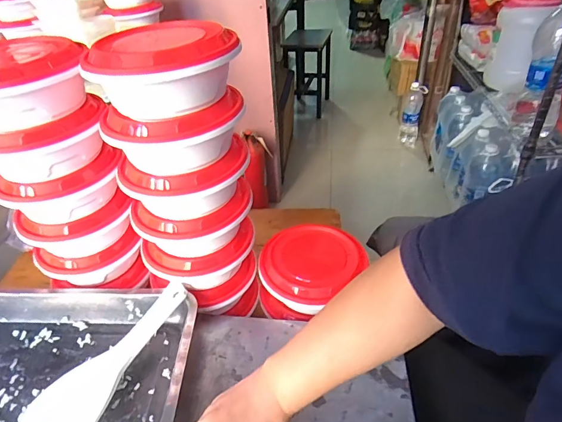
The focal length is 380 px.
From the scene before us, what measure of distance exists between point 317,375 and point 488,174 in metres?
1.045

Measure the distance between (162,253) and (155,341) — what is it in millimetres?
126

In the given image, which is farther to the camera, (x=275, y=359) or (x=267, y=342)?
(x=267, y=342)

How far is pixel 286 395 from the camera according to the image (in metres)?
0.374

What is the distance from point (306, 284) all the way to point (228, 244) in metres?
0.125

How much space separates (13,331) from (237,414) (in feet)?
1.282

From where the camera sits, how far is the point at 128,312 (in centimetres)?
54.3

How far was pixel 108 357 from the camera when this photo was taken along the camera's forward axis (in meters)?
0.497

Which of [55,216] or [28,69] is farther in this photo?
[55,216]

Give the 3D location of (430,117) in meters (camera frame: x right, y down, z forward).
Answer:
(0.746, -0.472, 1.950)

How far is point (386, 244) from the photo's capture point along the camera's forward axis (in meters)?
0.992

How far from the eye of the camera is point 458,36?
4.393ft

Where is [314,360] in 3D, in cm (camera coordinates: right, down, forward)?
(3.1, 14.3, 37.2)

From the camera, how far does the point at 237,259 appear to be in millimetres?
522

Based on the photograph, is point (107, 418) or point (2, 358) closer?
point (107, 418)

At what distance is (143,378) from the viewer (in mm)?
487

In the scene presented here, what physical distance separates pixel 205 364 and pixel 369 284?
266mm

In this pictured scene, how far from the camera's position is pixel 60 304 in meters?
0.541

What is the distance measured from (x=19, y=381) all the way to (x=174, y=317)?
8.39 inches

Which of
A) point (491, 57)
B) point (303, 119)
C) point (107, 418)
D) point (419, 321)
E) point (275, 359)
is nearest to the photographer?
point (419, 321)

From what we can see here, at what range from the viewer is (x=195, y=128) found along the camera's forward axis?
384 millimetres

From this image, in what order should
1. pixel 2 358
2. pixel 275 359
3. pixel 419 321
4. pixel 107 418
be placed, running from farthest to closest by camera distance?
pixel 2 358 → pixel 107 418 → pixel 275 359 → pixel 419 321

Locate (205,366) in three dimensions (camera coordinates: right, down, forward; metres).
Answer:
(-0.100, 0.204, 0.500)
